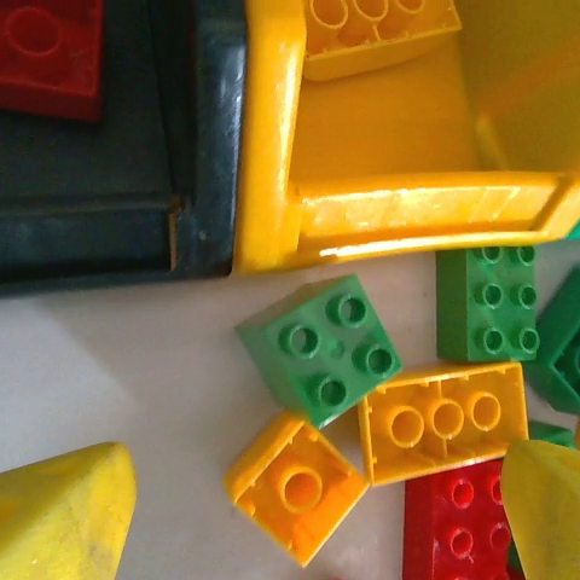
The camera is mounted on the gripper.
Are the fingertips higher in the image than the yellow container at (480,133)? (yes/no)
No.
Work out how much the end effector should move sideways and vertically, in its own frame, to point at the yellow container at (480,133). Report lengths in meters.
0.065 meters to the right; 0.046 meters up.
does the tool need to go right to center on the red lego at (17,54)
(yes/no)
No.
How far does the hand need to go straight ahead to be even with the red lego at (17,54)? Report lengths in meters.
0.065 meters.
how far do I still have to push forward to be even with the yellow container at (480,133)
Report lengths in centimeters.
12.8 centimeters.
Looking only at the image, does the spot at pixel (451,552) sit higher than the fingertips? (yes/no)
No.
